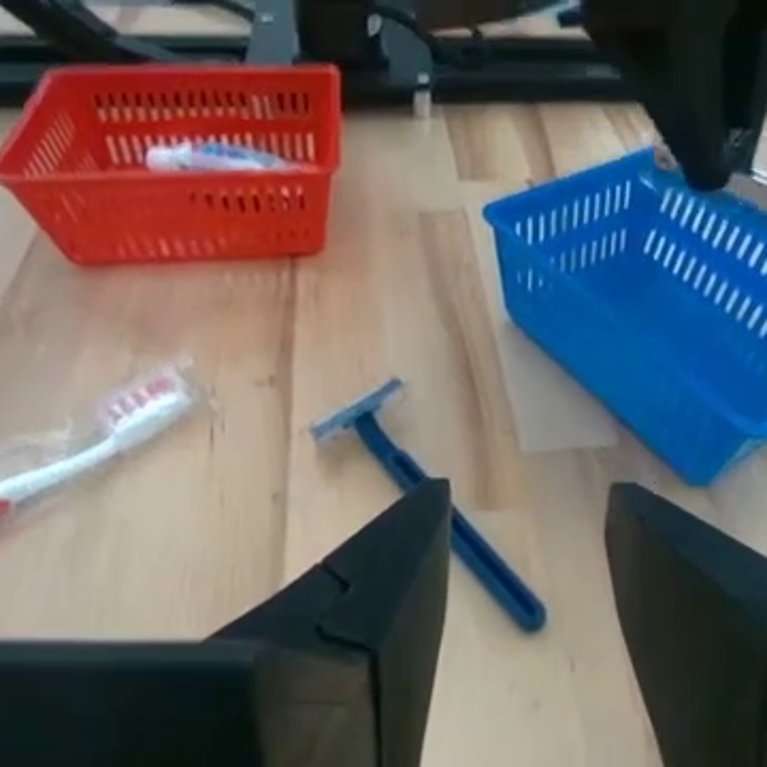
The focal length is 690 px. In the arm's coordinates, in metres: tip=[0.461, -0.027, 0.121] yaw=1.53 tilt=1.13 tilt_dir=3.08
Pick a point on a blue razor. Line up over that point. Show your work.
Blue razor: at (478, 557)
Going straight down, the gripper lands at: (494, 758)
Error right in the picture ≈ -0.006 m
Error up in the picture ≈ 0.063 m
Picture right, in the arm's axes = (cos(yaw), sin(yaw)) = (cos(1.53), sin(1.53)) = (0.041, 0.999)
Picture up, in the arm's axes = (-sin(yaw), cos(yaw)) = (-0.999, 0.041)
Move = error right × picture right + error up × picture up = -0.006 × (0.041, 0.999) + 0.063 × (-0.999, 0.041) = (-0.063, -0.003) m
Target = tip + move = (0.461, -0.027) + (-0.063, -0.003) = (0.398, -0.030) m
Length of the move = √((-0.063)² + (-0.003)²) = 0.063 m
Lined up before moving (within 0.02 m)? 0.063 ≥ 0.02, so no
